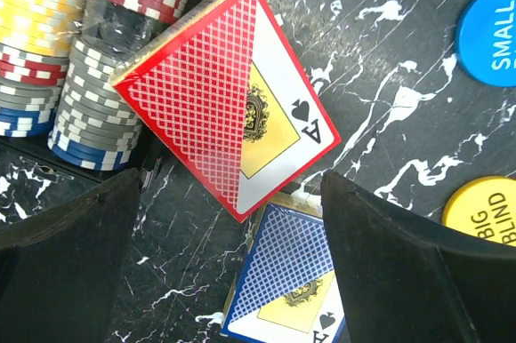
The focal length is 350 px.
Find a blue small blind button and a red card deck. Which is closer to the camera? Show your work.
Blue small blind button: at (489, 32), depth ≈ 16.6 cm
Red card deck: at (231, 94), depth ≈ 14.2 cm
Depths: 14.2 < 16.6
Answer: red card deck
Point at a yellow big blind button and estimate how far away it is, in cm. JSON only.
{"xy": [486, 214], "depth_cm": 18.9}
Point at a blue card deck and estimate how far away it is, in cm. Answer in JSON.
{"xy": [289, 281], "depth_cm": 19.3}
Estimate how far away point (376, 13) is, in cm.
17.3
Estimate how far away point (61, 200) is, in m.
0.215
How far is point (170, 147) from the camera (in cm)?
14.2
